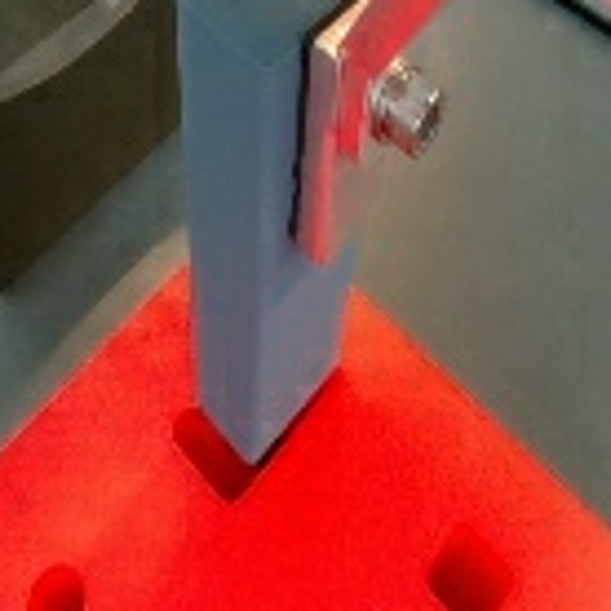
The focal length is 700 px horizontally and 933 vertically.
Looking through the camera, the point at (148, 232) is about 29 centimeters away.
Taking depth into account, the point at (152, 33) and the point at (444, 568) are 19 centimeters apart.
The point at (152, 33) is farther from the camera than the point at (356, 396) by 8 centimeters.
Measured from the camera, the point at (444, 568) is 20 centimeters away.
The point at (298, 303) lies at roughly 17 centimeters from the camera.
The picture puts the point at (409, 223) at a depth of 30 centimeters.
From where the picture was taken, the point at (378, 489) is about 19 centimeters away.
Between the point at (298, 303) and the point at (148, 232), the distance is 14 centimeters.
